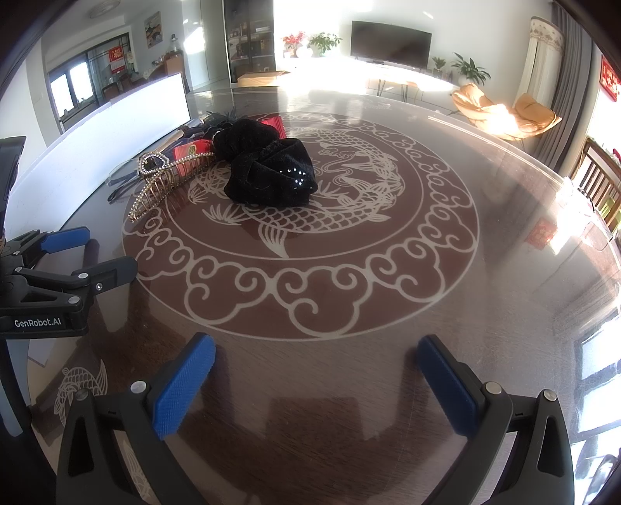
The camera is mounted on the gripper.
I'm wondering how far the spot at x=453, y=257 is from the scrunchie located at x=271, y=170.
5.5 inches
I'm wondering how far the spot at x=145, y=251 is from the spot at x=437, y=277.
8.4 inches
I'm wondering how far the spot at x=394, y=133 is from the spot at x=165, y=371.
13.4 inches
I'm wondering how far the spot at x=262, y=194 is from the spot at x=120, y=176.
9.9 inches
